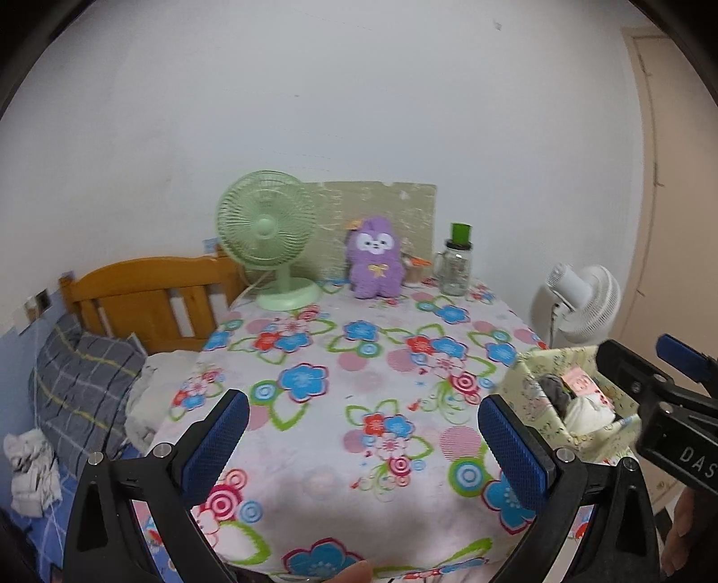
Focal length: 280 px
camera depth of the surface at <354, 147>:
63.8 centimetres
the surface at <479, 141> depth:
63.6 centimetres
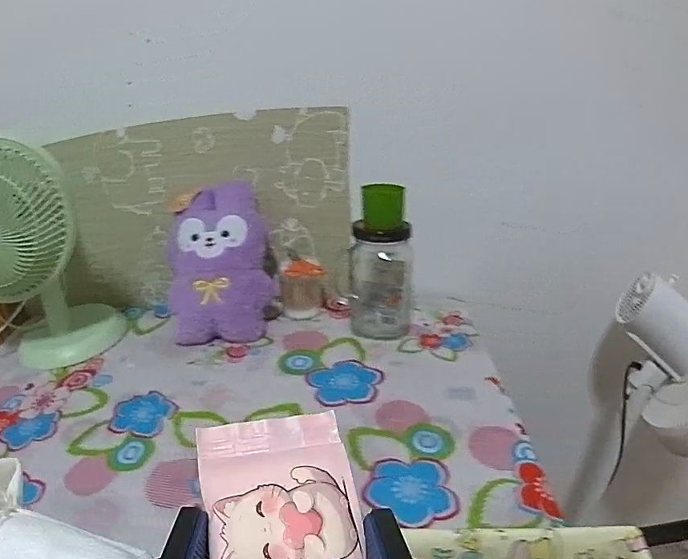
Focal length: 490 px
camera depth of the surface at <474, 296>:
75.4 centimetres
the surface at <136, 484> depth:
37.5 centimetres
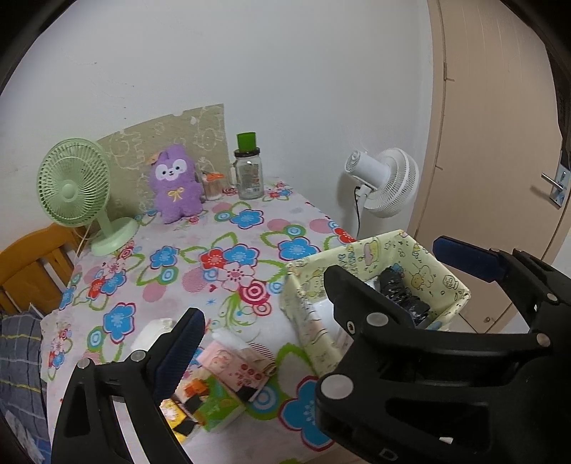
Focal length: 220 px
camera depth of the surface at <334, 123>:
72.1 centimetres
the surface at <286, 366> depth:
25.0 centimetres
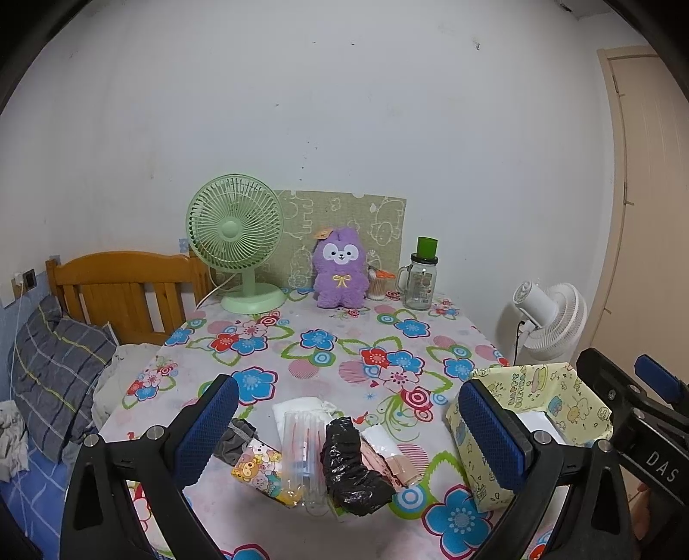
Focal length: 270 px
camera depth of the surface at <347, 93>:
57.1 centimetres
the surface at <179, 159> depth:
59.0 centimetres
